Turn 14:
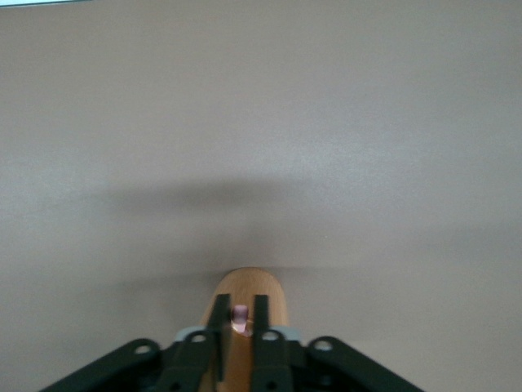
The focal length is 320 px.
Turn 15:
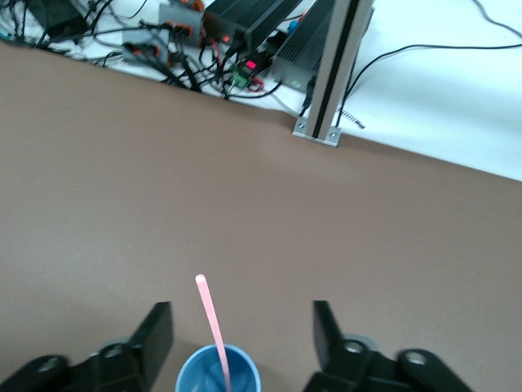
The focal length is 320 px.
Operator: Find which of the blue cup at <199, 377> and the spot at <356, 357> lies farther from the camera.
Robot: the blue cup at <199, 377>
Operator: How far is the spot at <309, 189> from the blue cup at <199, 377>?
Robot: roughly 12.0in
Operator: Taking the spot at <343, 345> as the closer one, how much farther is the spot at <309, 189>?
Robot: roughly 15.6in
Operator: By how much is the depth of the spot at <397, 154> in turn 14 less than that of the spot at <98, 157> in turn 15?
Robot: 6.8in
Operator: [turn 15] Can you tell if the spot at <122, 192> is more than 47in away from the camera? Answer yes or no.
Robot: no
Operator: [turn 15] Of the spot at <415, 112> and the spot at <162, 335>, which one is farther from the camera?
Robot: the spot at <415, 112>
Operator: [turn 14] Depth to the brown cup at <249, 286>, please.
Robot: roughly 11.8in
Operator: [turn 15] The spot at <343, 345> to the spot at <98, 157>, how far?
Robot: roughly 20.3in
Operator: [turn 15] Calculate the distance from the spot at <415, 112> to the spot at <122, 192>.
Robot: roughly 21.4in
